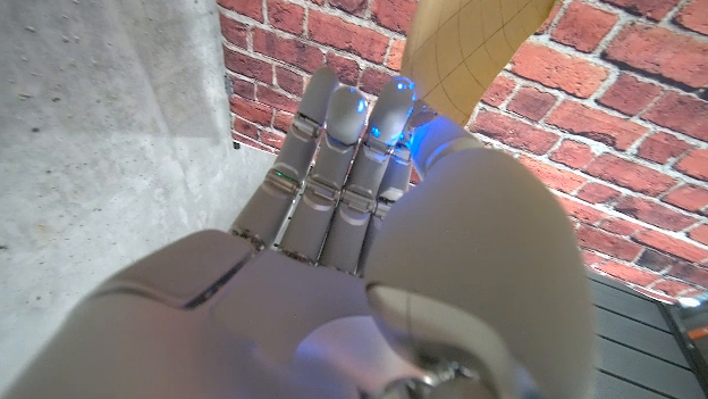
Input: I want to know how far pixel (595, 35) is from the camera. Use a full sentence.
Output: From where the picture was taken, pixel (595, 35) is about 17.8 inches away.
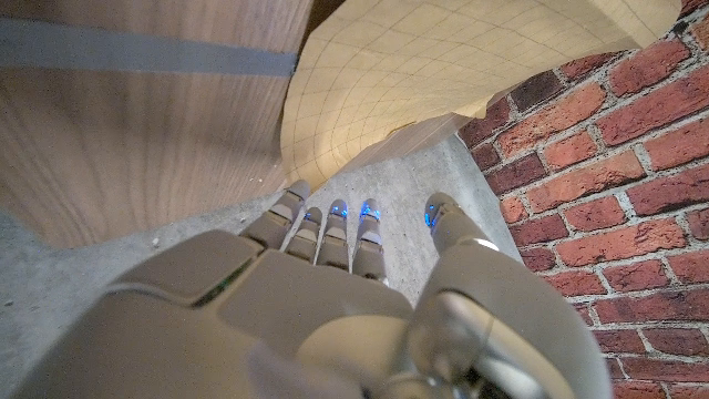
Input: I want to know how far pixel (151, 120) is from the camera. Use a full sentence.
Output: From where the picture was taken, pixel (151, 120) is about 5.4 inches away.
